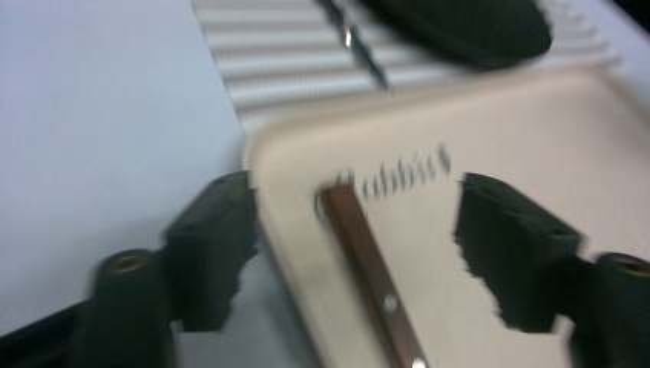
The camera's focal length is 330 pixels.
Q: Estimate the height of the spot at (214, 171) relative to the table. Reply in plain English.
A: It's 0 millimetres up.
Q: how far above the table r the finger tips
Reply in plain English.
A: The drop is 53 millimetres.
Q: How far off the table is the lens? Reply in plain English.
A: It's 147 millimetres up.
